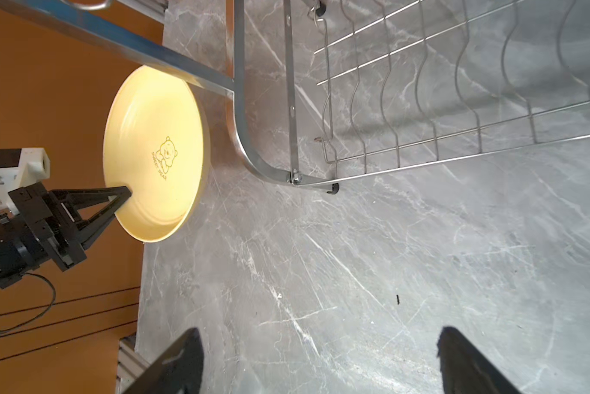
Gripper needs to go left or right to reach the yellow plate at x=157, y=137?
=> left
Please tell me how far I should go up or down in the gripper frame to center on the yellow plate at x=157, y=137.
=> down: 3.8cm
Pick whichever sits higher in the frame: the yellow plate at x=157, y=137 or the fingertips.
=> the yellow plate at x=157, y=137
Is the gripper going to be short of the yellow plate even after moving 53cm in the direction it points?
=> no
